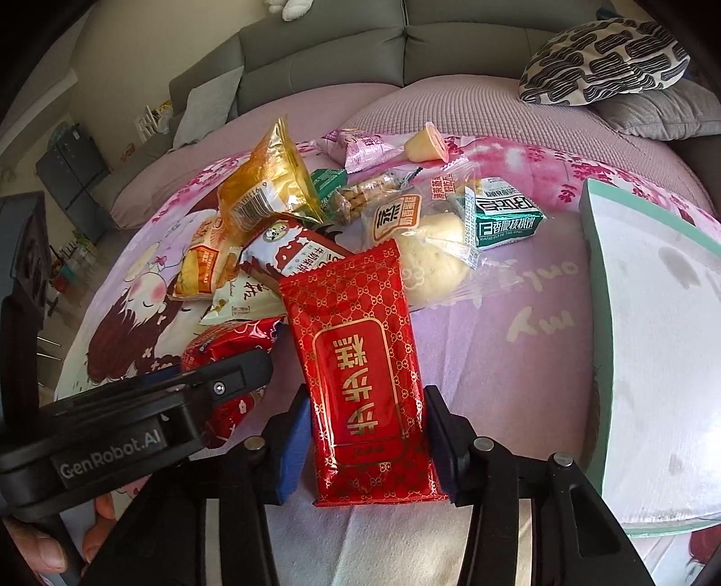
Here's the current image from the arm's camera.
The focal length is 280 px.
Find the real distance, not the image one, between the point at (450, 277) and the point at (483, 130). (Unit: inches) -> About 12.0in
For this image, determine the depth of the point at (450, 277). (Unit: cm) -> About 12.3cm
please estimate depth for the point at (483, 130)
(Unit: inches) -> About 11.1in
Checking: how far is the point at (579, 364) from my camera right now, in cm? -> About 11.2cm
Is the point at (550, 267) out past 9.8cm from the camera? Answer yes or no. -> Yes
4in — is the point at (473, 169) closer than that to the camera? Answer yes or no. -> No
